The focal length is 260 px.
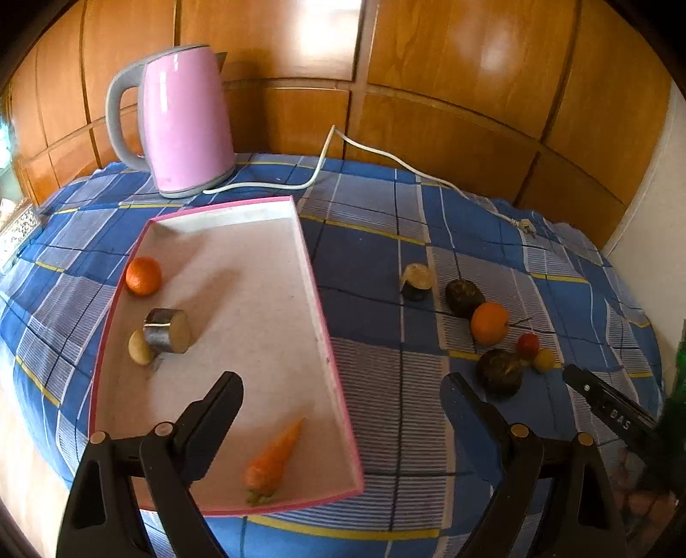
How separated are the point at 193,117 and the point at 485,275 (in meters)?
0.450

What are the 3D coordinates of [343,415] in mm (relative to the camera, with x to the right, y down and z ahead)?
(1, 70, 148)

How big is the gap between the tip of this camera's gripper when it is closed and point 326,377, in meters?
0.061

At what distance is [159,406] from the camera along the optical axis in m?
0.153

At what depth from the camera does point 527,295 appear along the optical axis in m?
0.292

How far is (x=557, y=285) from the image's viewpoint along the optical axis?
1.010ft

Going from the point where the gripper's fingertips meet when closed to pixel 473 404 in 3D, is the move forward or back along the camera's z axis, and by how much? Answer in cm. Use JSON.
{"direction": "back", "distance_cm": 4.9}

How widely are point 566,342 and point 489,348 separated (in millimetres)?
145

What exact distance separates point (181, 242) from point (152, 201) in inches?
6.41

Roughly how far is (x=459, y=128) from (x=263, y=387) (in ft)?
1.690

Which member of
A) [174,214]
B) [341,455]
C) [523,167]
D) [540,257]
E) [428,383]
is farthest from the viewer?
[523,167]

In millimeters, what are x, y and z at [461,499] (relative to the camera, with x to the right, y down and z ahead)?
(87, 145, 134)

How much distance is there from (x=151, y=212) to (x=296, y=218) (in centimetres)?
25.2

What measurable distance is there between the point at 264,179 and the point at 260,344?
29.4cm

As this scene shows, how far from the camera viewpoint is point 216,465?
0.446 feet

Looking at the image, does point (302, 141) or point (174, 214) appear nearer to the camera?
point (174, 214)

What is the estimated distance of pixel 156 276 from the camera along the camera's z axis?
0.682 feet

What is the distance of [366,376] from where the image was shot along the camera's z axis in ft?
0.649

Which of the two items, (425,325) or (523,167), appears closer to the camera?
(425,325)

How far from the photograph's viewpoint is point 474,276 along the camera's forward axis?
0.296m

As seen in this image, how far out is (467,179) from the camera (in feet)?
1.498

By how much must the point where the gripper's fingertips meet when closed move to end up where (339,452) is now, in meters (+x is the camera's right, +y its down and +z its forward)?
(0.000, 0.066, 0.023)

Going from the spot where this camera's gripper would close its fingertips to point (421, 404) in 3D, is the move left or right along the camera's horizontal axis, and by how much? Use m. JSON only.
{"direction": "right", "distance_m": 0.063}

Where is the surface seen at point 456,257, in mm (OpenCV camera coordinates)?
(149, -53, 314)

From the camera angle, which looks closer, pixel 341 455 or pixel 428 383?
pixel 341 455

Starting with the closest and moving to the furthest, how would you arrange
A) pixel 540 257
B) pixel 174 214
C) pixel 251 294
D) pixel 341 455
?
1. pixel 341 455
2. pixel 251 294
3. pixel 174 214
4. pixel 540 257

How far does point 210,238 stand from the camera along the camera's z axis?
0.901 feet
